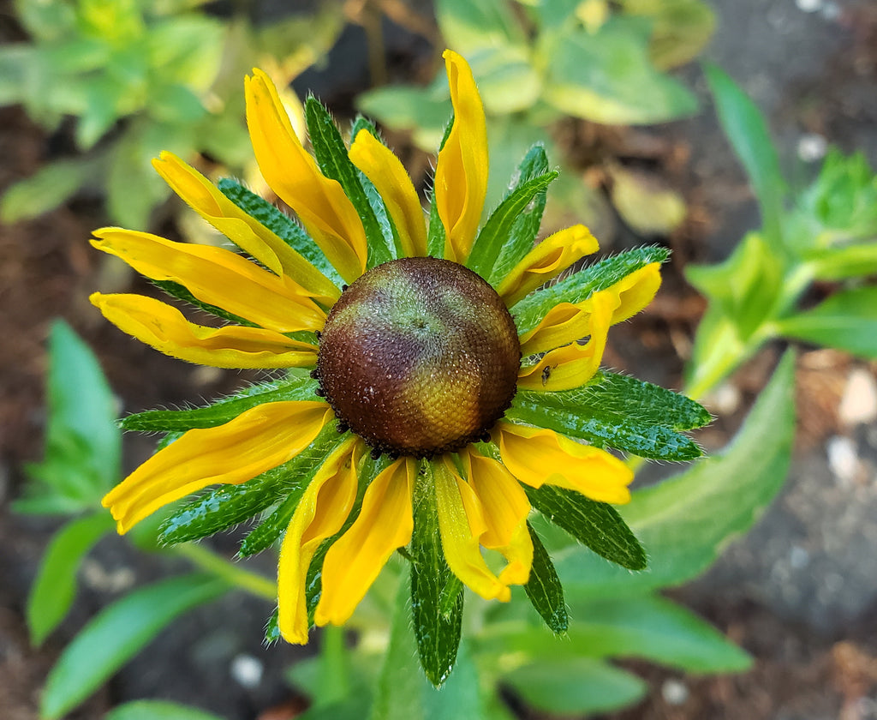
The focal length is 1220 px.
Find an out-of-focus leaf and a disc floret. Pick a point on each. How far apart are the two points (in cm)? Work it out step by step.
Out-of-focus leaf: at (698, 503), depth ≈ 13.9 cm
Disc floret: at (418, 357), depth ≈ 10.5 cm
Gap across the image ≈ 3.6 cm
Depth gap = 13.9 − 10.5 = 3.4 cm
Straight-line distance = √(gap across the image² + depth gap²) = √(3.6² + 3.4²) = 5.0 cm
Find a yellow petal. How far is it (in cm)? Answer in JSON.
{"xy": [217, 279], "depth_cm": 10.8}
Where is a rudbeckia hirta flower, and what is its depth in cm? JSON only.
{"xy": [385, 367], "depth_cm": 10.5}
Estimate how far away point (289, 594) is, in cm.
9.7
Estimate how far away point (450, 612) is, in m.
0.10
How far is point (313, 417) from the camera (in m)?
0.11
